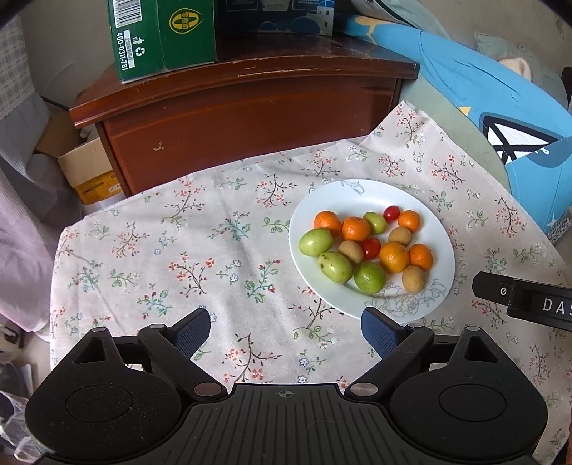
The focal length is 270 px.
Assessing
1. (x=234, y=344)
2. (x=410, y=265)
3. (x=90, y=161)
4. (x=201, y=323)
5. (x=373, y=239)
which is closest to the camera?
(x=201, y=323)

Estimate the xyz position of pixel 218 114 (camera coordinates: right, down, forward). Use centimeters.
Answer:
(-8.6, -16.9, 30.3)

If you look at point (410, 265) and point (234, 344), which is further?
point (410, 265)

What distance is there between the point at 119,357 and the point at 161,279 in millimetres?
223

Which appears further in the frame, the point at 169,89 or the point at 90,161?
the point at 90,161

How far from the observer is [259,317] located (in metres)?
0.253

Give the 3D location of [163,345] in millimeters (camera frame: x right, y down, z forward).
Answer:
(-42, 34, 80)

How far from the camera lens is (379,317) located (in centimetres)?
12.1

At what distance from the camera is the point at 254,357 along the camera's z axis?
228 millimetres

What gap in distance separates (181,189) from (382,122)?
0.328m

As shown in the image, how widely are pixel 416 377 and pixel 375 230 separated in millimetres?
256

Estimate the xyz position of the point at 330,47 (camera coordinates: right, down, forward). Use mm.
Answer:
(64, -293, 309)

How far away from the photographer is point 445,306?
0.259m

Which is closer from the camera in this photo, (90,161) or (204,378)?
(204,378)

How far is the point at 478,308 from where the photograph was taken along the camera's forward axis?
0.837ft

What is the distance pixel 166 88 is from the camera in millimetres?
236

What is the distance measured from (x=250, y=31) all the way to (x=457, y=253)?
548 mm

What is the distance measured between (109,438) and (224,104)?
0.341 meters

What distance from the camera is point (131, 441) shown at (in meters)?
0.037

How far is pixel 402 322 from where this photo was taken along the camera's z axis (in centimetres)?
23.6

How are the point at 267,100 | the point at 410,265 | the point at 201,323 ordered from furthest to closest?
1. the point at 267,100
2. the point at 410,265
3. the point at 201,323

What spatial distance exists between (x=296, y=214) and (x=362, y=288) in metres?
0.117

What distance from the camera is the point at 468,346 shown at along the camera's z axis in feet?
0.240
